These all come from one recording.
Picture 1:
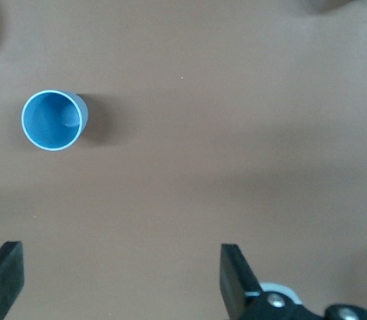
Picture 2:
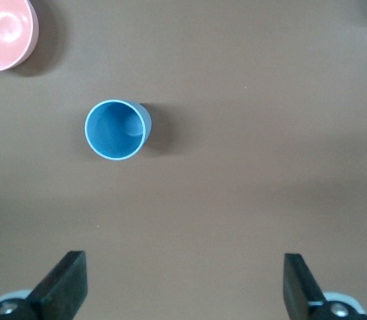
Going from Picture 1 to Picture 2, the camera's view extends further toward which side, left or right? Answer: left
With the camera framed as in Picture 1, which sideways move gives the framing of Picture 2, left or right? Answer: left
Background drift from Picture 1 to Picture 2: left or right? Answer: right
